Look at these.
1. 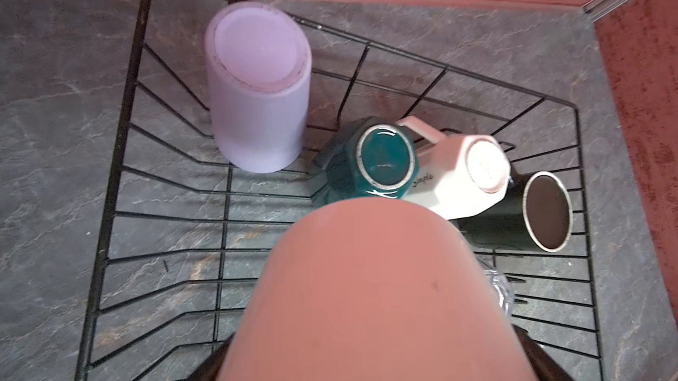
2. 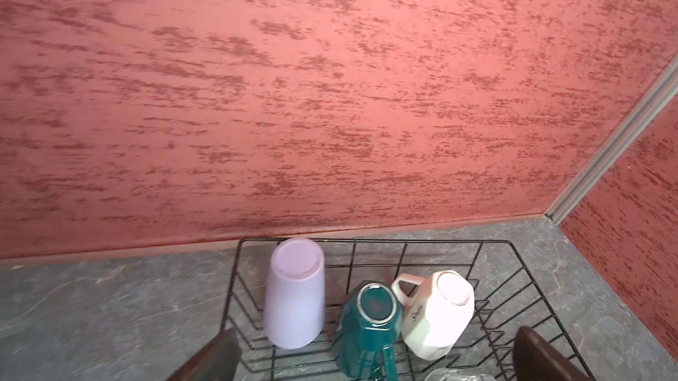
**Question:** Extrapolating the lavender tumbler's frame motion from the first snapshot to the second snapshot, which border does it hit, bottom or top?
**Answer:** bottom

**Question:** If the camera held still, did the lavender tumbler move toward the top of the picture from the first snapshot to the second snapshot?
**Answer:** no

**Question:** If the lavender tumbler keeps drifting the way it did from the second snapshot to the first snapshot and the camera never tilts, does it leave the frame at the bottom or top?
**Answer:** top

